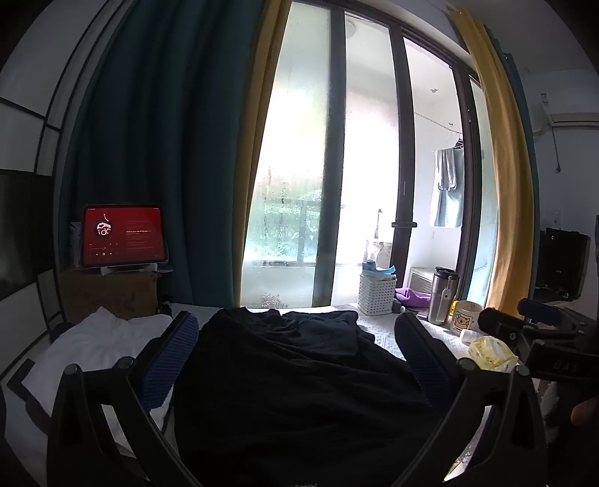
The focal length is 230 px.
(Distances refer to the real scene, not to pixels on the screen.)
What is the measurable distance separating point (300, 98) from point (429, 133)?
1932 mm

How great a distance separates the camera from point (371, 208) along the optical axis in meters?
0.825

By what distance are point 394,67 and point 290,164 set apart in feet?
2.369

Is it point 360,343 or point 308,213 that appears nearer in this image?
point 360,343

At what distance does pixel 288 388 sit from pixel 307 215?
0.551m

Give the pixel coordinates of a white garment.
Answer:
(97, 345)

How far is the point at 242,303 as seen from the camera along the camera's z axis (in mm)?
764

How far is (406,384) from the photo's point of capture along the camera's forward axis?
1.130 feet

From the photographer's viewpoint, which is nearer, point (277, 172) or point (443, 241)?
point (277, 172)

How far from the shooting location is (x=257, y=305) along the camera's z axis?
78.6 cm

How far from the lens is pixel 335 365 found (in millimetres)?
404

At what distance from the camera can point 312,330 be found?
556mm

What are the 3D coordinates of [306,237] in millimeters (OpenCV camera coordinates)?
(31, -41, 784)

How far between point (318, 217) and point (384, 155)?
1.221ft

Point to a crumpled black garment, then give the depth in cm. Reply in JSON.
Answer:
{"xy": [292, 371], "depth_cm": 39.4}

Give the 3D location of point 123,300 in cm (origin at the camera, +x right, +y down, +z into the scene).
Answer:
(-41.8, 12.2, 43.2)

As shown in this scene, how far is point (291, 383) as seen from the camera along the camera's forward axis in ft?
1.188

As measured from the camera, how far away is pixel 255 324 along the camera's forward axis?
1.842 ft

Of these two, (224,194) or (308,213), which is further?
(308,213)
